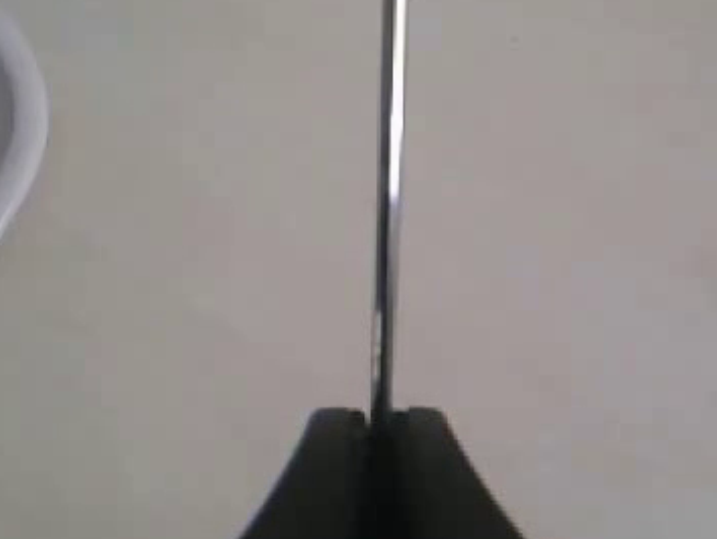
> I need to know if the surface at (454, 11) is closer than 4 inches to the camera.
No.
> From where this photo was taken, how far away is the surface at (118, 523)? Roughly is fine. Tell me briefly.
8 inches from the camera.
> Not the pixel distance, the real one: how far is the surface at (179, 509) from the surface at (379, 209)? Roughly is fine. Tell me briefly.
Best guess: 3 inches.
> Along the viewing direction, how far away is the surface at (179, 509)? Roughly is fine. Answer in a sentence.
That's 8 inches.
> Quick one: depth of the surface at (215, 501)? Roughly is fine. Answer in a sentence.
I'd estimate 8 inches.
